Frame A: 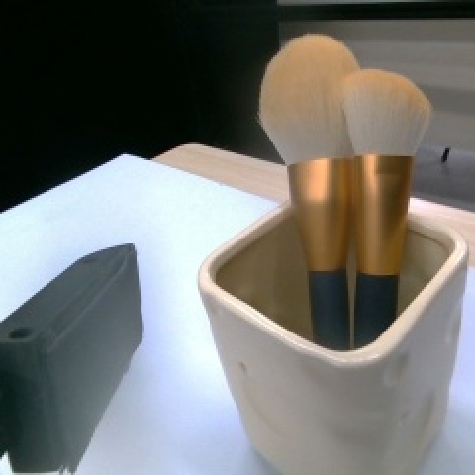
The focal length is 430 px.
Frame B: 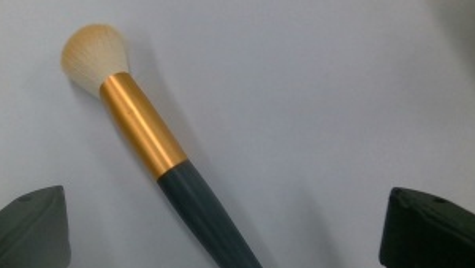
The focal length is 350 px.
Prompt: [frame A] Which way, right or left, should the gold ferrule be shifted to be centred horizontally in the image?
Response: left

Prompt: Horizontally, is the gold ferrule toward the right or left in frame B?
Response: left

